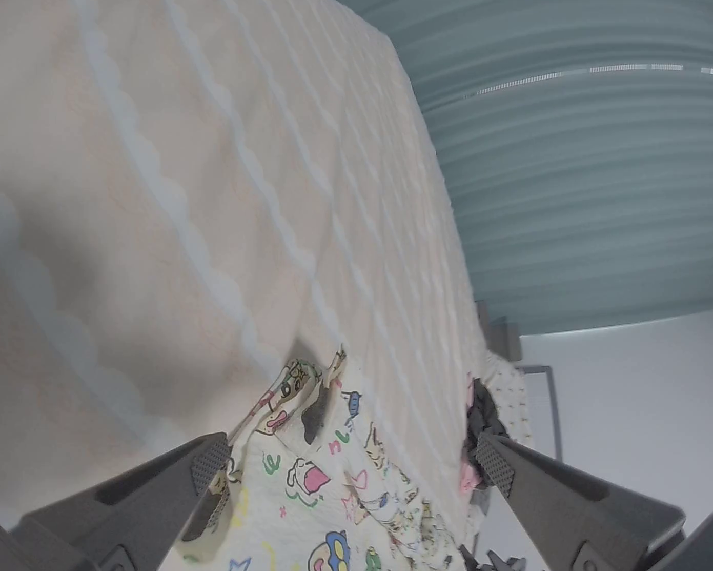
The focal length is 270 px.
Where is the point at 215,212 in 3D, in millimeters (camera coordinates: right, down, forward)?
(-85, -45, 147)

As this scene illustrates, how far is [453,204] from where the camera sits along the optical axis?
1373 mm

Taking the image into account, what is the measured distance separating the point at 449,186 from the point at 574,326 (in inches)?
54.87

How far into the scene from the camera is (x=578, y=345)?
1.524 m

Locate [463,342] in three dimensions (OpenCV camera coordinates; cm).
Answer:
(36.3, 18.9, 85.4)

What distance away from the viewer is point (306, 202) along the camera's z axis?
0.752 feet

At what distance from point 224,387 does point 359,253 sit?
0.210 m

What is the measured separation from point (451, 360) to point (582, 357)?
1.549m

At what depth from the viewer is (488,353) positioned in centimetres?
147.5

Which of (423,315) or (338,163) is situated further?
(423,315)

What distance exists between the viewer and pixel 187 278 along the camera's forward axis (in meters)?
0.126

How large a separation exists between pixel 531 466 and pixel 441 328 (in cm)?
56.6

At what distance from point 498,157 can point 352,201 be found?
1.200 metres

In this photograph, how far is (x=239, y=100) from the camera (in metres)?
0.174

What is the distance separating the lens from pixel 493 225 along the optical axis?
1.368 metres

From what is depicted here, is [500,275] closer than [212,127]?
No

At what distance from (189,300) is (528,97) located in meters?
1.435

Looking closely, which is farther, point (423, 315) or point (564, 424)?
point (564, 424)

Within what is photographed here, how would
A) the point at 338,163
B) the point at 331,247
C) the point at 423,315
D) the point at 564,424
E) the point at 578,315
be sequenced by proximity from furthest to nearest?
1. the point at 578,315
2. the point at 564,424
3. the point at 423,315
4. the point at 338,163
5. the point at 331,247

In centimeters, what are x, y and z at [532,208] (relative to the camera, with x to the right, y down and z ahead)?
(92.0, -41.8, 123.0)

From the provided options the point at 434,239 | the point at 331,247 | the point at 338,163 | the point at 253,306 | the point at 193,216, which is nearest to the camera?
the point at 193,216

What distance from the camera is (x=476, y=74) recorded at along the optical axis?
0.935 meters

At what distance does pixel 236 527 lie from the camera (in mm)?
94
